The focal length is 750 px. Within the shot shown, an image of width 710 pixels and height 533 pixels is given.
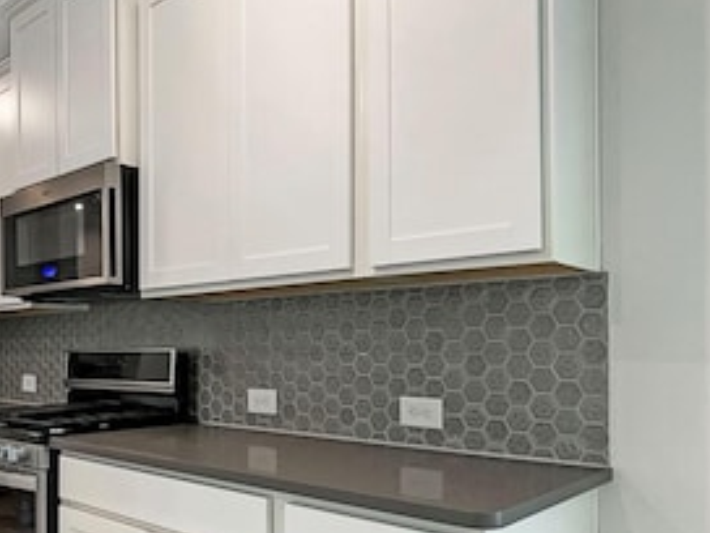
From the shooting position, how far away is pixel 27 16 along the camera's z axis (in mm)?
2963

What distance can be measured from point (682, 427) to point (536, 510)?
52cm

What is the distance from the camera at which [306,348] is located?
97.2 inches

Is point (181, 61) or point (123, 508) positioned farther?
point (181, 61)

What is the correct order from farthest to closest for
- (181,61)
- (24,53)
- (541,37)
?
1. (24,53)
2. (181,61)
3. (541,37)

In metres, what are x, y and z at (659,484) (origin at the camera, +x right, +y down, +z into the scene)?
(0.68, 0.51, 1.87)

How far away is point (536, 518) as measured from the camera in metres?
1.63

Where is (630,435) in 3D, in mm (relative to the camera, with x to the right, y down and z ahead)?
(623, 407, 1909)

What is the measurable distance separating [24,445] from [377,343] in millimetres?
1197

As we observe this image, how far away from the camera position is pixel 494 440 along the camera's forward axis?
205 cm

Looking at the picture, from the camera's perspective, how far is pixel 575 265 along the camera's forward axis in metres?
1.83

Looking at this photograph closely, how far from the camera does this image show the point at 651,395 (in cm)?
189

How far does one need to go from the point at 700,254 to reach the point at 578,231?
27 cm

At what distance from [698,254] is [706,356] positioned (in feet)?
0.75

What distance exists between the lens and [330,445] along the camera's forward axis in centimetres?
225

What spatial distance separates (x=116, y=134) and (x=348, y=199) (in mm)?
1037

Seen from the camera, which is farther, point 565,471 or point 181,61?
point 181,61

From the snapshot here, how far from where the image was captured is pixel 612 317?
1.95 metres

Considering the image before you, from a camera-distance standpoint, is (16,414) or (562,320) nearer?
(562,320)

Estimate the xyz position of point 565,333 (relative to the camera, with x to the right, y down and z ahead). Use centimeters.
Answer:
(50, 18, 200)

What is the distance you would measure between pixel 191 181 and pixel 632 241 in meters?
1.26

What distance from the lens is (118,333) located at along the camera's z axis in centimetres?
313

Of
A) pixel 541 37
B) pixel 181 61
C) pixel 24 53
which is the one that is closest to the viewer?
pixel 541 37
